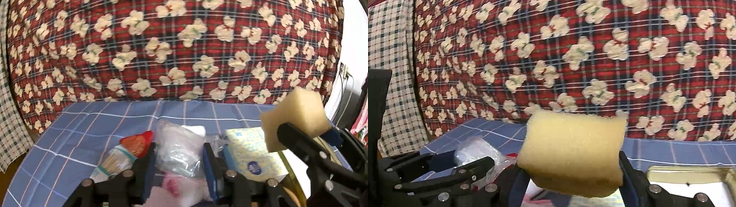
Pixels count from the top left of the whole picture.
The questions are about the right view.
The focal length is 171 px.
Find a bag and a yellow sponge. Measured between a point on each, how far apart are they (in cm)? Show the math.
Bag: at (475, 152), depth ≈ 16.0 cm
Yellow sponge: at (572, 152), depth ≈ 9.1 cm
Offset across the image ≈ 10.7 cm
Depth offset = 16.0 − 9.1 = 6.9 cm
Total distance = √(offset across the image² + depth offset²) = √(10.7² + 6.9²) = 12.7 cm
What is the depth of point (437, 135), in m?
0.742
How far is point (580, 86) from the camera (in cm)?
43.4
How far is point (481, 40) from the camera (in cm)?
46.4
